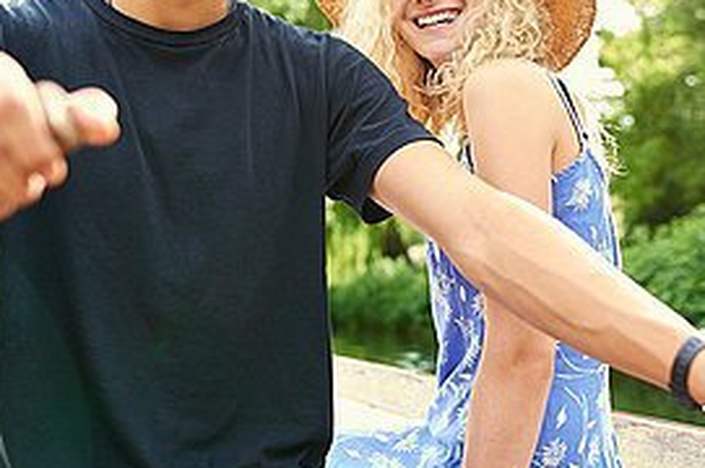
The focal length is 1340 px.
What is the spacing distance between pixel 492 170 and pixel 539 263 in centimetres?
55

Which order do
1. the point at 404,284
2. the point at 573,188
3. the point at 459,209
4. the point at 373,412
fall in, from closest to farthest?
the point at 459,209 < the point at 573,188 < the point at 373,412 < the point at 404,284

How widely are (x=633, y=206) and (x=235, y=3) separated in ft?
42.8

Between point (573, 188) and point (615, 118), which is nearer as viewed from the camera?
point (573, 188)

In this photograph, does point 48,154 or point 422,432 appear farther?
point 422,432

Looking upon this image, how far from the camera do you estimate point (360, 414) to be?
436cm

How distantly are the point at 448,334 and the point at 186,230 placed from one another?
2.46ft

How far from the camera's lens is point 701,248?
12.0m

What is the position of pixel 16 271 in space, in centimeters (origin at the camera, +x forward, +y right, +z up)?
(163, -40, -4)

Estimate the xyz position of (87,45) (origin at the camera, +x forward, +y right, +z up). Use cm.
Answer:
(172, -34, 24)

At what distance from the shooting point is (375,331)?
14778mm

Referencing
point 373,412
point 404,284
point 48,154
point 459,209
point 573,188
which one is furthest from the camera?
point 404,284

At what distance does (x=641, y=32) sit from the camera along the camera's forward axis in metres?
15.0

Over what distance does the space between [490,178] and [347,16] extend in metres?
0.57

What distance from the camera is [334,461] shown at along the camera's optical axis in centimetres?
246

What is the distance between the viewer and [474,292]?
86.0 inches

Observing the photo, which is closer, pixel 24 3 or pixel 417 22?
pixel 24 3

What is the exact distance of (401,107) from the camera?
179cm

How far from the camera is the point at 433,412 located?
7.81 ft

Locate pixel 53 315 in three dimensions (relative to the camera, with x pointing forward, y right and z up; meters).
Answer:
(1.63, -0.35, -0.10)

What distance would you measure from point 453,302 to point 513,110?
0.36m

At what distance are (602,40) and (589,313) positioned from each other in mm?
13953

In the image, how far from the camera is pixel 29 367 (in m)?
1.60
